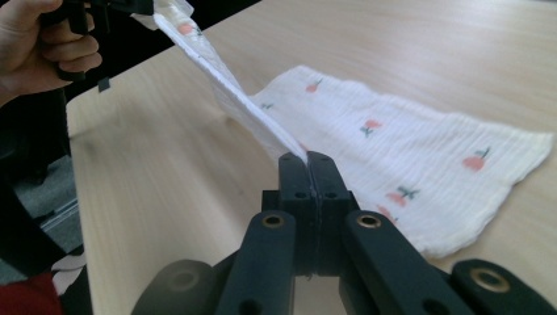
Input: distance from camera to pixel (x=428, y=169)? I need it in cm.
Output: 24.0 cm
Input: Estimate the camera's range to pixel (x=523, y=51). I need it in cm.
Output: 30.8 cm
Input: Guess how far pixel (x=28, y=179) is from the lens. I need it in cm.
Output: 147.4 cm
Input: Which one's nearer, pixel (x=311, y=87) or pixel (x=385, y=133)?
Output: Pixel (x=385, y=133)
Input: depth of pixel (x=445, y=152)
I need it in cm.
Output: 24.7 cm
Input: Can you tell how far pixel (x=159, y=85) is from the camera? I need it in cm.
Output: 45.8 cm
